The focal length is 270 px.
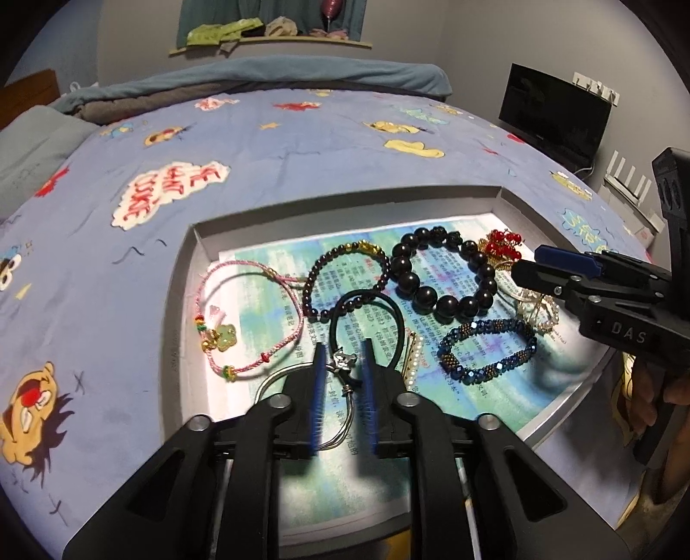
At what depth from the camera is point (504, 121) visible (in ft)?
4.078

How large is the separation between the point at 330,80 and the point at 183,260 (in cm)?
105.8

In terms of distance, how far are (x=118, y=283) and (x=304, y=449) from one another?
7.60 inches

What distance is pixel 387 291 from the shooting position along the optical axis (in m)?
0.170

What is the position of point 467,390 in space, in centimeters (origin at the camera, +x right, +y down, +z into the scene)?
(6.6, 5.7, 12.4)

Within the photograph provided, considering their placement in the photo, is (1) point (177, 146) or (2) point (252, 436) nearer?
(2) point (252, 436)

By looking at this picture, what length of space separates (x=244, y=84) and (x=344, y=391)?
1095mm

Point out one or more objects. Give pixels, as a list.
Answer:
- black hair tie (367, 332)

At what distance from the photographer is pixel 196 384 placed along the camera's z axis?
0.361 ft

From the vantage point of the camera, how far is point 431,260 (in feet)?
0.628

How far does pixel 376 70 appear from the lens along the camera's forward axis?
2.784 ft

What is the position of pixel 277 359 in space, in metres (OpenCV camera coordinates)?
(-0.036, 0.039, 0.132)

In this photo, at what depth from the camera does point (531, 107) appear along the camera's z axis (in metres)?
1.007

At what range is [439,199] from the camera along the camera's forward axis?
0.218 m

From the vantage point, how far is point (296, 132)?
0.393 meters

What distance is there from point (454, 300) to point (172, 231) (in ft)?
0.755

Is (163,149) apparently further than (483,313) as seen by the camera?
Yes

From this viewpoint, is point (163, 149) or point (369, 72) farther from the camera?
point (369, 72)
